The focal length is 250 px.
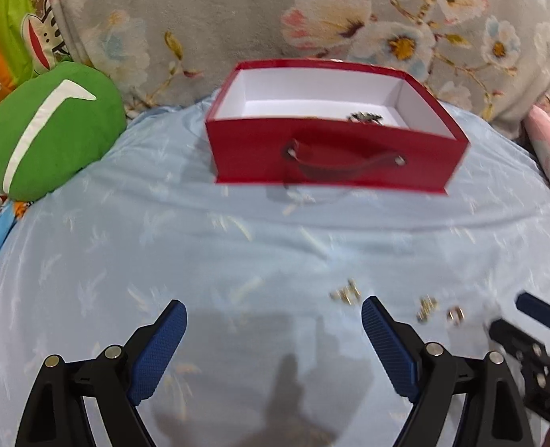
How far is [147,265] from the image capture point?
219mm

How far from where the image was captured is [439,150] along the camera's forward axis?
0.240m

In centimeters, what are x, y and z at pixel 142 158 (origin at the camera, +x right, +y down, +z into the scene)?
(-21.9, -11.0, 35.7)

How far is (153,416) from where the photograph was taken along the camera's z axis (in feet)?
0.403

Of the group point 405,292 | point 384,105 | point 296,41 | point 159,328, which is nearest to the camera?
point 159,328

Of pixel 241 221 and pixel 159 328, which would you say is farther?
pixel 241 221

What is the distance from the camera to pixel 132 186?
309mm

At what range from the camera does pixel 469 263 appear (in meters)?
0.207

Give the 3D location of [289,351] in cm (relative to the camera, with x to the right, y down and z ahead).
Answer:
(1.1, 9.5, 16.5)

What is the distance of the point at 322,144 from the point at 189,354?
240 millimetres

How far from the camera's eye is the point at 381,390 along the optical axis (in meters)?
0.137

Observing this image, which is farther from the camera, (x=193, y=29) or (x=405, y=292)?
(x=193, y=29)

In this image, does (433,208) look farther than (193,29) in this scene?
No

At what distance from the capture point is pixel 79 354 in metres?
0.147

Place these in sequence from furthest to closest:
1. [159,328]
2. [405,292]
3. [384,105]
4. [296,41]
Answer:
1. [384,105]
2. [296,41]
3. [405,292]
4. [159,328]

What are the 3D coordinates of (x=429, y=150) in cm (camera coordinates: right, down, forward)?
(18.4, -8.9, 24.2)

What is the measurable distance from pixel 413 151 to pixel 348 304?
193 millimetres

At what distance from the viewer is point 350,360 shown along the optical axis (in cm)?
15.7

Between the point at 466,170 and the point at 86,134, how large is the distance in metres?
0.740

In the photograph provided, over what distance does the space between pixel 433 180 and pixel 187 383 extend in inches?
14.10

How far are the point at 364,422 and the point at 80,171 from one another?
57.2 centimetres

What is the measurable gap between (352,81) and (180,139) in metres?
0.336

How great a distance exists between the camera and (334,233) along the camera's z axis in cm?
22.6
